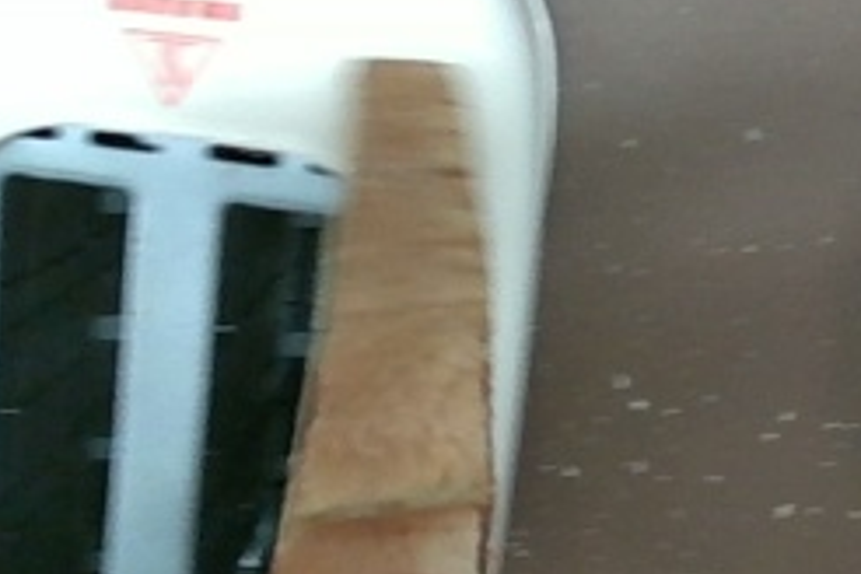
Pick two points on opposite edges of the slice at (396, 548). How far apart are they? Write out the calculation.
Real size ≈ 1.8 cm
Endpoints: (279, 541), (492, 555)
Size in the image = √((492 − 279)² + (555 − 541)²) = 213 px
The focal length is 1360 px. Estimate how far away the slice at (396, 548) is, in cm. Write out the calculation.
Depth = focal length × real size / size in the image = 1360 × 1.8 / 213 = 11.5 cm
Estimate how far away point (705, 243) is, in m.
0.407
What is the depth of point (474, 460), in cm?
11.9
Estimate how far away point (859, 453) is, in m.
0.417
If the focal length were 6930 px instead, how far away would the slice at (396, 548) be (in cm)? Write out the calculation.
Depth = focal length × real size / size in the image = 6930 × 1.8 / 213 = 58.6 cm
